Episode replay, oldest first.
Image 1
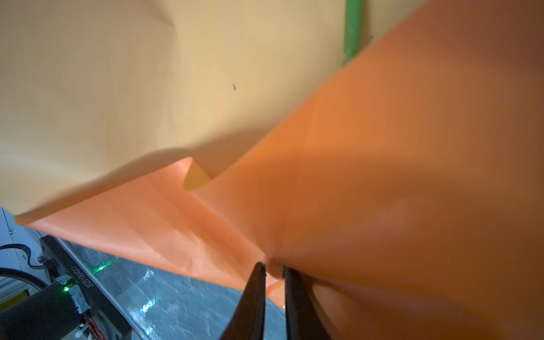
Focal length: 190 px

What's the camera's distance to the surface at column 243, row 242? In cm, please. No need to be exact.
11

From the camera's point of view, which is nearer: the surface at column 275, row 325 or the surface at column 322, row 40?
surface at column 322, row 40

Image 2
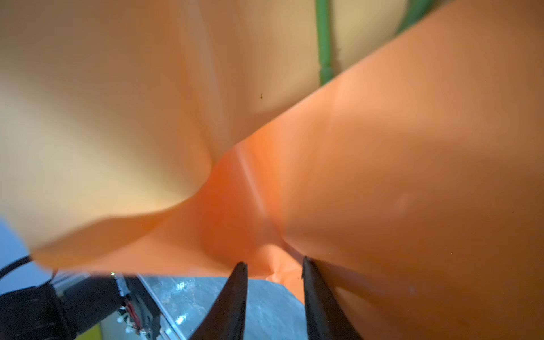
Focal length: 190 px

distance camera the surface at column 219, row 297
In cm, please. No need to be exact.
7

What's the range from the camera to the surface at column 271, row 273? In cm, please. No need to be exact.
12

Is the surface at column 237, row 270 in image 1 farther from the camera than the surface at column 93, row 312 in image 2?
No

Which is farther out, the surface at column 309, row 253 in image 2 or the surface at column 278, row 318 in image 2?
surface at column 278, row 318 in image 2

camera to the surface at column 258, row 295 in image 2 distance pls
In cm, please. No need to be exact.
13

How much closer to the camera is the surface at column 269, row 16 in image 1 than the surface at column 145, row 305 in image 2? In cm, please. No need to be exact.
19

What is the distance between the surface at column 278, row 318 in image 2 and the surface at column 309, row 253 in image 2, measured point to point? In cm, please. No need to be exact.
6

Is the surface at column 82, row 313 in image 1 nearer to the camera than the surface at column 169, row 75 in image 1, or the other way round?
surface at column 169, row 75 in image 1

